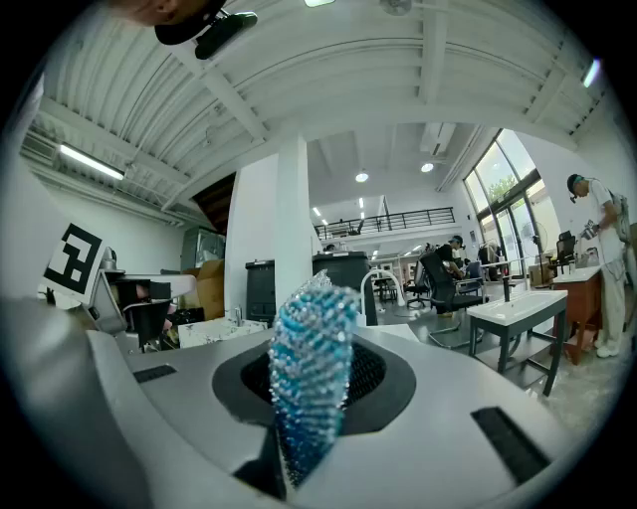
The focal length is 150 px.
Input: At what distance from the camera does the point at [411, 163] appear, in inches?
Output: 182.4 inches or so.
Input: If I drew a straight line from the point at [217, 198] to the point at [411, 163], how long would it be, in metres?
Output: They're about 6.259 metres apart.
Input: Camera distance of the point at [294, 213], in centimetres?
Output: The camera is 111.7 centimetres from the point at [294, 213].
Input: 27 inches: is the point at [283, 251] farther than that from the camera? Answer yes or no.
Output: yes
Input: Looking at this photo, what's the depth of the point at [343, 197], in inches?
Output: Looks like 236.0 inches.
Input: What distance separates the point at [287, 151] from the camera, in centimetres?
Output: 127.8 centimetres or so.
